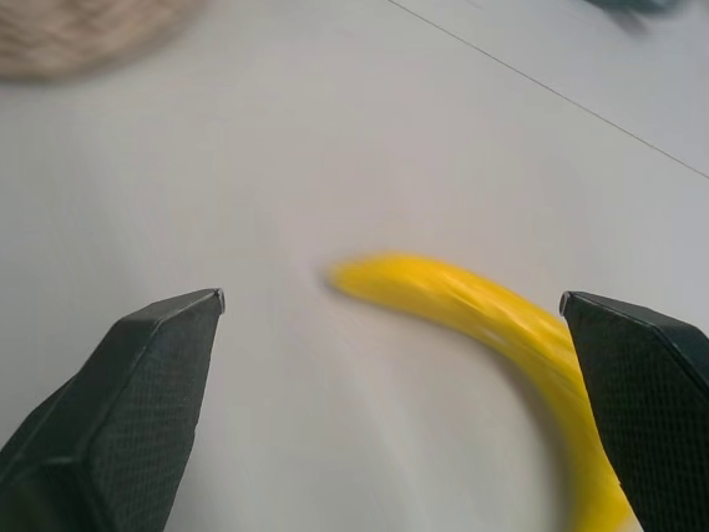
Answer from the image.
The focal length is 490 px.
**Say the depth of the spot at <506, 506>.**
6.9 inches

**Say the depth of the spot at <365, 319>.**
7.7 inches

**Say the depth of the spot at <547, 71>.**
12.1 inches

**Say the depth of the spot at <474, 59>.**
11.6 inches

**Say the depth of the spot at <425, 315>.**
7.7 inches

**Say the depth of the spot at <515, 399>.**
7.6 inches

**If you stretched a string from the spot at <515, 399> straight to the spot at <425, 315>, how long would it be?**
1.9 inches

